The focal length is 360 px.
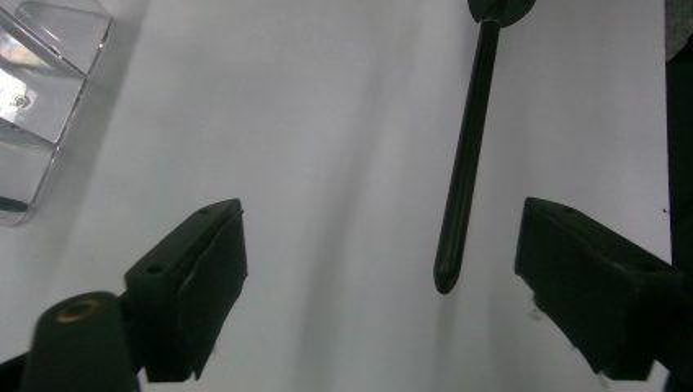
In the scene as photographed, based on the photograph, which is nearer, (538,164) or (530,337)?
(530,337)

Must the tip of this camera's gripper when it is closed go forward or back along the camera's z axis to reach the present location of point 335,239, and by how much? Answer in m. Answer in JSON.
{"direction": "forward", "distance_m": 0.059}

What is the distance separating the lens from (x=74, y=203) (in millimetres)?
175

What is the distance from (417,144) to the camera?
18.5 centimetres

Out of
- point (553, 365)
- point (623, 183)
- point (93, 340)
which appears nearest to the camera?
point (93, 340)

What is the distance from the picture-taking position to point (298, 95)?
0.192m

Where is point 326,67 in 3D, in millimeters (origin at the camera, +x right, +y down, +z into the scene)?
(-12, -71, 197)

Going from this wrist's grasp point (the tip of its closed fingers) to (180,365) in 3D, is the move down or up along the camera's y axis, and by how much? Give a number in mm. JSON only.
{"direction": "down", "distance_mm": 24}

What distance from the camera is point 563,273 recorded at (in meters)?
0.080

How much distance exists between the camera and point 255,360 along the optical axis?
15.8 cm

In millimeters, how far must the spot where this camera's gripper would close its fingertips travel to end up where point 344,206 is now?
64

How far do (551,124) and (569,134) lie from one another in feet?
0.034

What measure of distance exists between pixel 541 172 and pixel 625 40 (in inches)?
3.90

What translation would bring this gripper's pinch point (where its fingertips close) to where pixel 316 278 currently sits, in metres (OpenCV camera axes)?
(-0.024, 0.031, 0.054)

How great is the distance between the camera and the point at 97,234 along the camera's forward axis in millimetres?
171

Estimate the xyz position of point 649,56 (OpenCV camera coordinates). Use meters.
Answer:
(0.170, -0.079, 0.198)

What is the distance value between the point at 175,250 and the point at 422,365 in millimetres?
129

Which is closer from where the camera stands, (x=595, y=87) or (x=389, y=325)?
(x=389, y=325)

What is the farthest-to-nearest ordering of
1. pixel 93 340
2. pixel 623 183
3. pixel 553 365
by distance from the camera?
pixel 623 183 > pixel 553 365 > pixel 93 340

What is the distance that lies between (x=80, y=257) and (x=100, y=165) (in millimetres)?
46

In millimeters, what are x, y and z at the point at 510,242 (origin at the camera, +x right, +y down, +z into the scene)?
(80, 23, 172)

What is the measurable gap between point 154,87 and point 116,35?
0.042m

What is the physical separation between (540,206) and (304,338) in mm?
117

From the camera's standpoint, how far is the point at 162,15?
204 mm

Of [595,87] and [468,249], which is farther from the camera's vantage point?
[595,87]

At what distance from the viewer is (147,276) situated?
0.061m

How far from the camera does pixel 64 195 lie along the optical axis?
0.577 ft
